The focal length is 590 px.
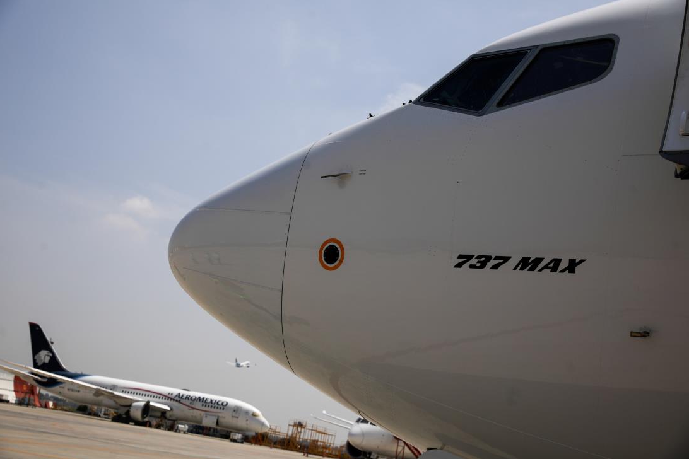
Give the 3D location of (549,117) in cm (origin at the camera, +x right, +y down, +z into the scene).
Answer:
(129, -71, 373)

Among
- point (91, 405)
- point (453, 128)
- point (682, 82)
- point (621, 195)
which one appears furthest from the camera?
point (91, 405)

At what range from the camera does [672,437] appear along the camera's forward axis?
3193 millimetres

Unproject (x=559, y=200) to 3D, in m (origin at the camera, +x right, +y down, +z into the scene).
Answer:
(1.27, -0.17, 3.49)

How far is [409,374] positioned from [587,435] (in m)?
1.08

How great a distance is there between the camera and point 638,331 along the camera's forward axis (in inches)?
126

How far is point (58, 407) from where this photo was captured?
63271mm

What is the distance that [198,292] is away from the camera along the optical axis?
4703 mm

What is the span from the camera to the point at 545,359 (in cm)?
340

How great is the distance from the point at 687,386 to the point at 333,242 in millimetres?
2252

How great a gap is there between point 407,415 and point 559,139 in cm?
205

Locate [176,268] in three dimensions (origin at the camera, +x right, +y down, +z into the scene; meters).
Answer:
(-1.37, 0.32, 4.83)

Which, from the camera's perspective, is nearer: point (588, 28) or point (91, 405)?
point (588, 28)

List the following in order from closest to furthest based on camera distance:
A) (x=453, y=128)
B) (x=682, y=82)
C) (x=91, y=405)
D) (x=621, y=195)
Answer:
(x=682, y=82), (x=621, y=195), (x=453, y=128), (x=91, y=405)

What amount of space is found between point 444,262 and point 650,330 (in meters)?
1.19

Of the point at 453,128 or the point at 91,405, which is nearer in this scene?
the point at 453,128

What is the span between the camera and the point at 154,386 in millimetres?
48462

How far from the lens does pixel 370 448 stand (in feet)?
75.2

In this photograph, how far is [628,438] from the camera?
3.27 meters

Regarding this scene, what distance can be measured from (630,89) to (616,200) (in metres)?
0.71

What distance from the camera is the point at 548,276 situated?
3.42m

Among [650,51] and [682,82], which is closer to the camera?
[682,82]

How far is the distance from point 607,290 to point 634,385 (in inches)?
20.8
